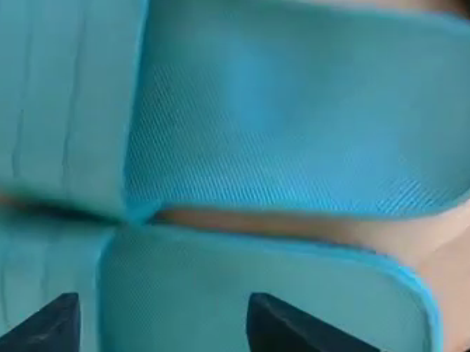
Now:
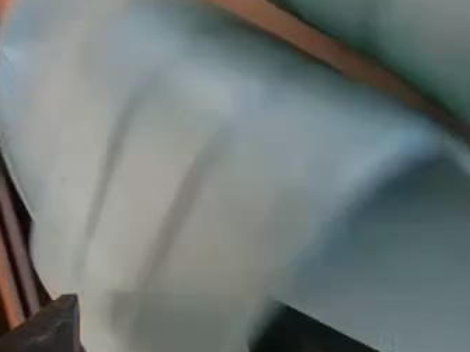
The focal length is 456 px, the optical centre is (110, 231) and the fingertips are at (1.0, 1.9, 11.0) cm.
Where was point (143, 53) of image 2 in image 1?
out of view
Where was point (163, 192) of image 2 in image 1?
[36, 296]
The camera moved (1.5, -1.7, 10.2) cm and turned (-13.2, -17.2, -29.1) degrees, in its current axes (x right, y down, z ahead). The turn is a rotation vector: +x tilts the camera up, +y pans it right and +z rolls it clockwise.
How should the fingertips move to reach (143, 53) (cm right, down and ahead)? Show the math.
Match in image 1: out of view, so can't triangulate
Depth ≈ 10.9 cm
Right of the camera = (x - centre x) · depth / focal length = (143 - 110) · 10.9 / 456 = 0.8 cm
Down from the camera = (y - centre y) · depth / focal length = (53 - 231) · 10.9 / 456 = -4.3 cm
From the fingertips = (right, down, depth) - fingertips = (0.8, -4.3, 10.9) - (1.0, 1.9, 11.0) = (-0.2, -6.2, -0.1) cm
Between the fingers? no
